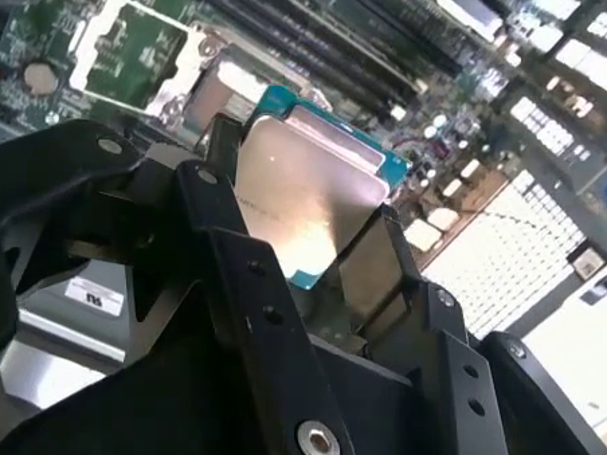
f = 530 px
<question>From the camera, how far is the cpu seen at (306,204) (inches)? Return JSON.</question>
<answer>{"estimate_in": 5.6}</answer>
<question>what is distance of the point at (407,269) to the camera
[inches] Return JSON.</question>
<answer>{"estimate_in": 5.1}</answer>
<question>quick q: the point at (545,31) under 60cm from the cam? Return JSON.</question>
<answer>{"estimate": true}</answer>
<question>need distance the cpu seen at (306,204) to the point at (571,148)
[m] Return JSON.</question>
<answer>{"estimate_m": 0.200}</answer>
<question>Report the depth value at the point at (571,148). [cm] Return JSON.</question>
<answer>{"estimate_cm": 28.2}</answer>
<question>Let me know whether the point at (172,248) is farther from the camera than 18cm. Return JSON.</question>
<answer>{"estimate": false}</answer>
